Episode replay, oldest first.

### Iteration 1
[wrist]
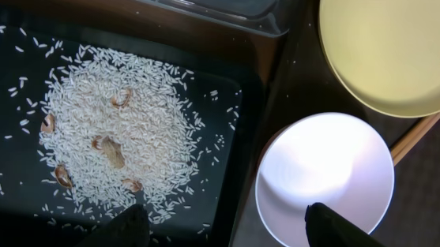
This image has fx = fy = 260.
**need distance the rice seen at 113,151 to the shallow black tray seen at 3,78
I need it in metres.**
0.106

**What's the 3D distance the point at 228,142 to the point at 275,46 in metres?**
0.098


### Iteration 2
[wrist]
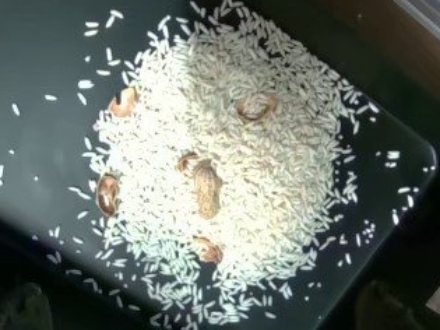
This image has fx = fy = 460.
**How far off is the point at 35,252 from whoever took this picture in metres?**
0.232

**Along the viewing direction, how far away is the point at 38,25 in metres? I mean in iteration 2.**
0.208

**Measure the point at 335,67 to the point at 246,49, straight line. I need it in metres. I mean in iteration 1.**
0.086

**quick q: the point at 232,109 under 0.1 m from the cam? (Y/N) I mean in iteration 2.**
N.

